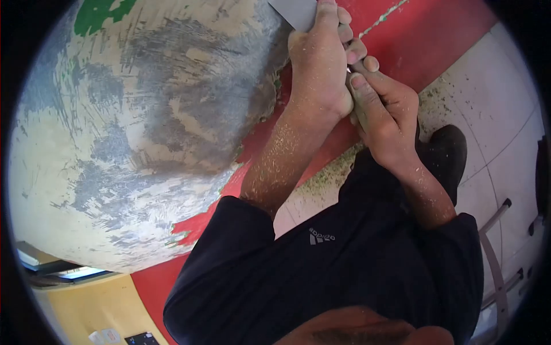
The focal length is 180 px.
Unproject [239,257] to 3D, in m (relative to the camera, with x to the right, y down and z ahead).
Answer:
(-0.052, 0.098, 0.205)

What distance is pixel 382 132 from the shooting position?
0.421 feet

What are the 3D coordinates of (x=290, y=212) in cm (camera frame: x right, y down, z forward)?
(7.2, 22.4, 121.1)

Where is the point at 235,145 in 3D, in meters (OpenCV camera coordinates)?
(-0.081, -0.063, 0.311)

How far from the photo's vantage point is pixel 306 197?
3.555 feet

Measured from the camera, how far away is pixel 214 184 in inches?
16.63

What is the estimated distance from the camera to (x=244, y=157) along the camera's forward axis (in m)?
0.365

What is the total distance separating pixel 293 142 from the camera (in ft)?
0.613

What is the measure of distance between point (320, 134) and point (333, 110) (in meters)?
0.038

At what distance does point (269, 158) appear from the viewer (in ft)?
0.735

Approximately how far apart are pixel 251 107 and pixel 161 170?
0.177 m

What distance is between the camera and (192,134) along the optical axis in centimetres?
21.8

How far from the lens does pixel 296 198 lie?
1144 millimetres

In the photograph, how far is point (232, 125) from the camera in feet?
0.827
